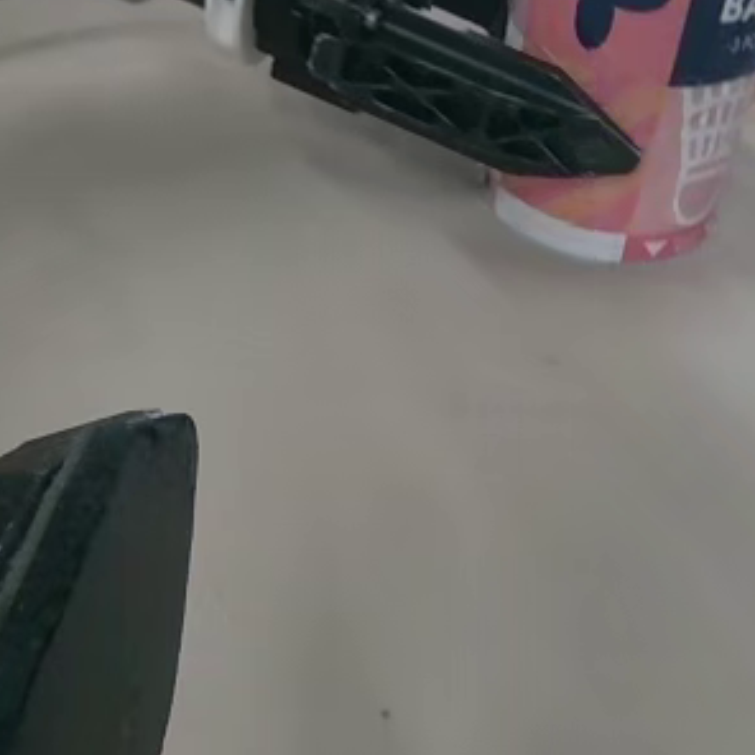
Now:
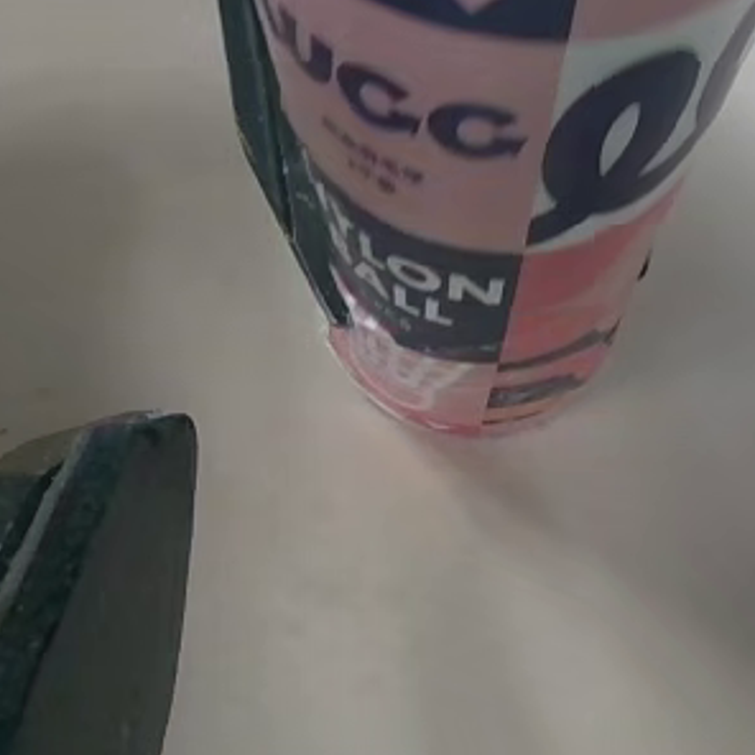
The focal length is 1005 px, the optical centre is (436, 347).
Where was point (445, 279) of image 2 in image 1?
moved
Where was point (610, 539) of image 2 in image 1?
hidden
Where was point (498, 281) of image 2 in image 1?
moved
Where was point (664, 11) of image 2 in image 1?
moved
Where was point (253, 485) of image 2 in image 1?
out of view
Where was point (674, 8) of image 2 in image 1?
moved
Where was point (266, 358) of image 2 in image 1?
out of view
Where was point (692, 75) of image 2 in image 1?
moved
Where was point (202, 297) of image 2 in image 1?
out of view
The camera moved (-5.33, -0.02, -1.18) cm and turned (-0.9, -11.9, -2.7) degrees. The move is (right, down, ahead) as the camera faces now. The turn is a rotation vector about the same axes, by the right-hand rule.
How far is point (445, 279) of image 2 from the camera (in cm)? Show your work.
In image 1: it moved, so can't triangulate
Depth ≈ 14.9 cm
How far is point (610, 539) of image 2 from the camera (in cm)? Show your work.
In image 1: hidden, so can't triangulate
Depth ≈ 18.9 cm
